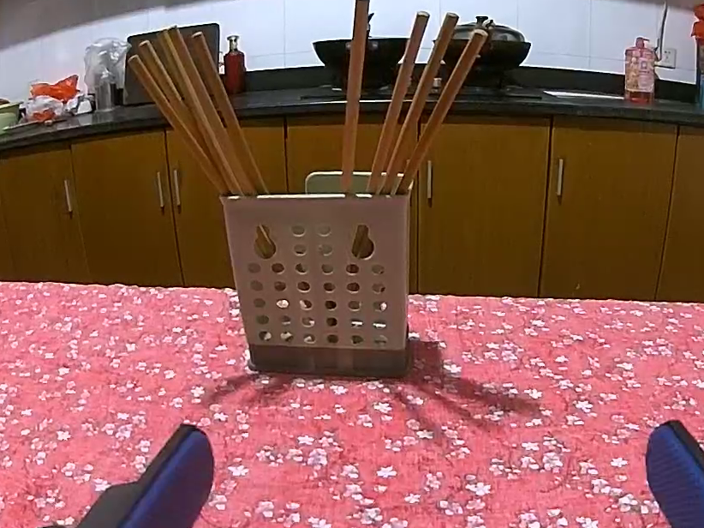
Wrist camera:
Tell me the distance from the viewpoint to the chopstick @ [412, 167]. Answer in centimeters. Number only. 33.3
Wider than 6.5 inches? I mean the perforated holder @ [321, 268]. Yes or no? No.
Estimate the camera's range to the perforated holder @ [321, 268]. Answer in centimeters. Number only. 36.5
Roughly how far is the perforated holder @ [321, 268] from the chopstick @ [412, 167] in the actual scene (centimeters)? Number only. 9.6
